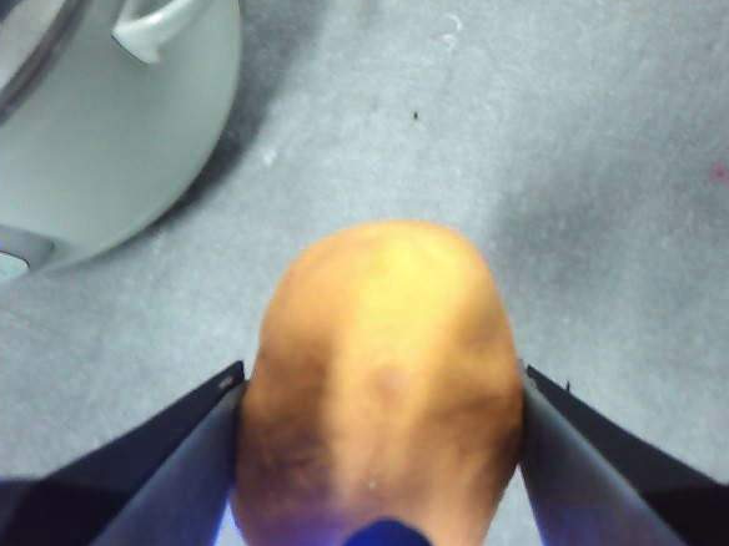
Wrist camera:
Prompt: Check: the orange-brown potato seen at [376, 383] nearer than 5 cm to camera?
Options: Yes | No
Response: No

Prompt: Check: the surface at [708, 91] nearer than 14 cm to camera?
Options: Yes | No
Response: No

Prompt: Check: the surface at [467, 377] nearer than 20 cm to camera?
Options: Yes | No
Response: Yes

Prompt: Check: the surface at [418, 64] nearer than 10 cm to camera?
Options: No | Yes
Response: No

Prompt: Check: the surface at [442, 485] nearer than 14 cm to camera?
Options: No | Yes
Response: Yes

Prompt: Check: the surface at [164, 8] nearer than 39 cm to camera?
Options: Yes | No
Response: Yes

